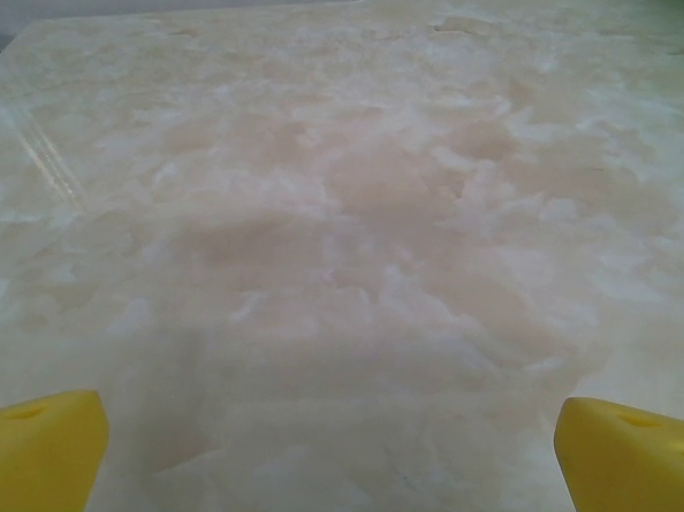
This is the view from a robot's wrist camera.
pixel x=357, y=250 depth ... 20.8 centimeters
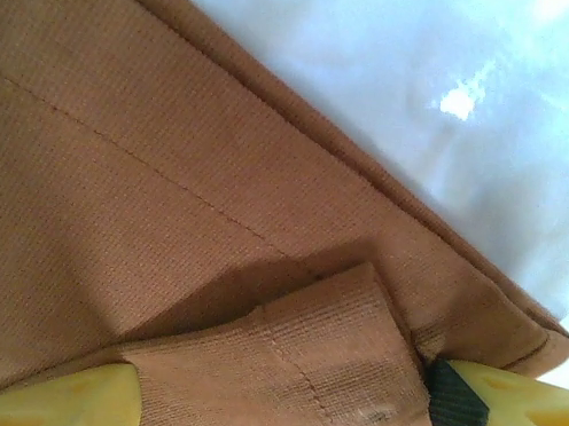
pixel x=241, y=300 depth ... 8.3 centimeters
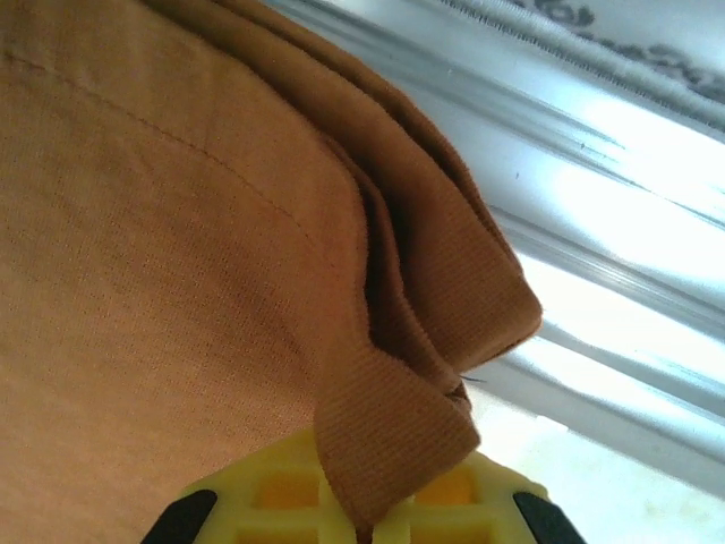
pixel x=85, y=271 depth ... 12.6 centimeters
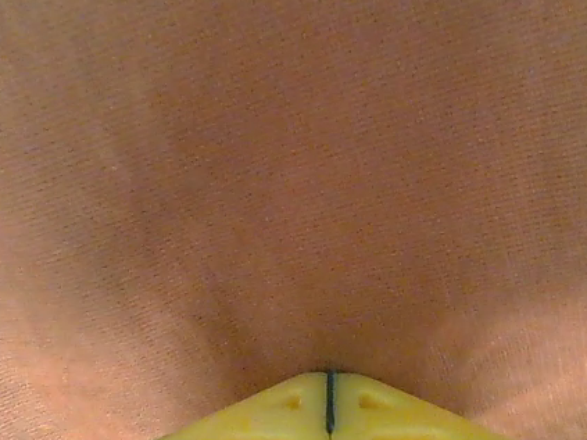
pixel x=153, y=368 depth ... 9.6 centimeters
